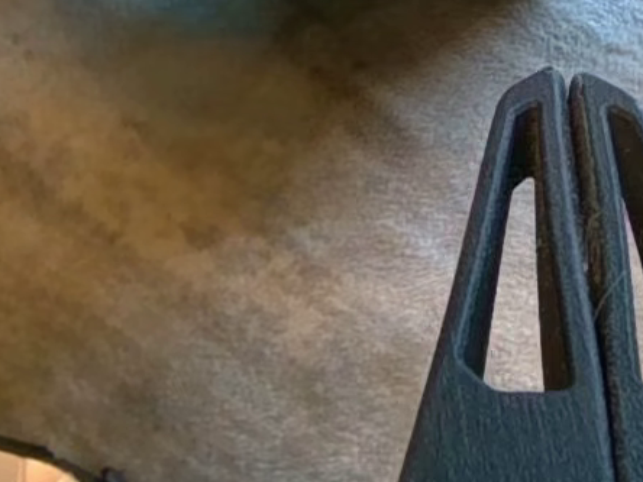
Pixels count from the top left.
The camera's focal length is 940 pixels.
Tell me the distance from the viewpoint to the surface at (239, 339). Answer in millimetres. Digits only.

791

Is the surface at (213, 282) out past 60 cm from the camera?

Yep

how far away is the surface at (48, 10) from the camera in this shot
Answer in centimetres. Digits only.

91.2

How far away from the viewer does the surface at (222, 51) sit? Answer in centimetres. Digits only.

87.4

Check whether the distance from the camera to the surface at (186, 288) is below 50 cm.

Nope

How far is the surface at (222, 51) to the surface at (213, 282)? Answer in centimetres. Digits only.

21.8

